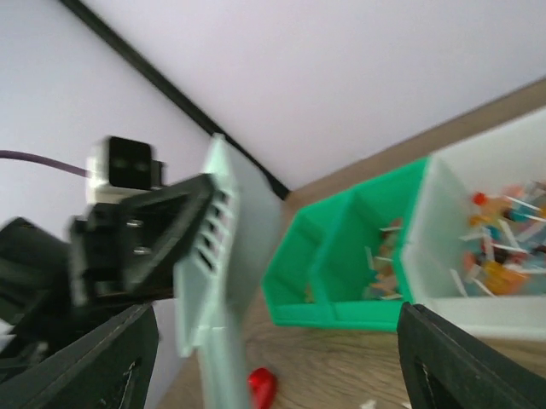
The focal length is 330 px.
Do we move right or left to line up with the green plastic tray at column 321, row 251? right
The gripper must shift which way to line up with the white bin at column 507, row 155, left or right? right
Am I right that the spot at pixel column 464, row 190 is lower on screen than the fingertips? no
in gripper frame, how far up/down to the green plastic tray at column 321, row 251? 15.2 centimetres down
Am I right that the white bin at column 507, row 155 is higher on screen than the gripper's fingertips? yes
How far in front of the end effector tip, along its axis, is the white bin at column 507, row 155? around 23.3 centimetres
